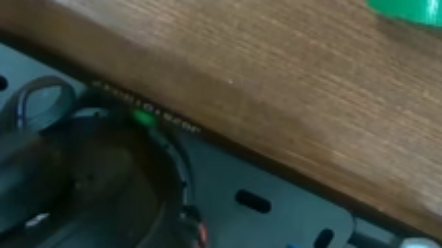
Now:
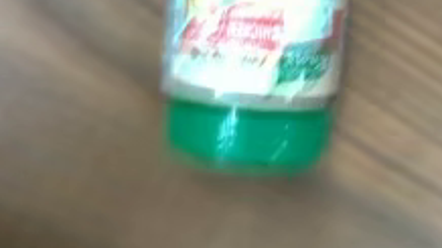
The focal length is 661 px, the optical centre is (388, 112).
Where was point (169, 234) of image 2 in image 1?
[352, 109]
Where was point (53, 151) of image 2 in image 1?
[246, 16]
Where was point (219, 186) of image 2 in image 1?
[405, 62]
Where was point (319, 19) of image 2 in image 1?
out of view
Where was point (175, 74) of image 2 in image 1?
out of view
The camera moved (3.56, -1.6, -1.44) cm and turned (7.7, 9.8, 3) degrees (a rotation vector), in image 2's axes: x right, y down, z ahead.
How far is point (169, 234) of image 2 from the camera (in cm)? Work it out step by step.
Match in image 1: (352, 109)
Lens distortion: small
With the camera's turn undone = (352, 109) rotated by (-7.7, -9.8, -3) degrees = (238, 205)
Shift in x = 238 − 169 = 69 px
Pixels from centre = 238 − 388 = -150 px
Depth = (focal length × move right − pixels from centre × move ahead) ÷ shift = (661 × 3.56 − (-150) × (-1.44)) ÷ 69 = (2353.16 − 216) ÷ 69 = 2137.16 ÷ 69 = 31.0 cm
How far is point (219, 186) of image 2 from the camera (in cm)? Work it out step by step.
Match in image 1: (405, 62)
Lens distortion: small
With the camera's turn undone = (405, 62) rotated by (-7.7, -9.8, -3) degrees = (291, 153)
Shift in x = 291 − 219 = 72 px
Pixels from centre = 291 − 388 = -97 px
Depth = (focal length × move right − pixels from centre × move ahead) ÷ shift = (661 × 3.56 − (-97) × (-1.44)) ÷ 72 = (2353.16 − 139.68) ÷ 72 = 2213.48 ÷ 72 = 30.7 cm
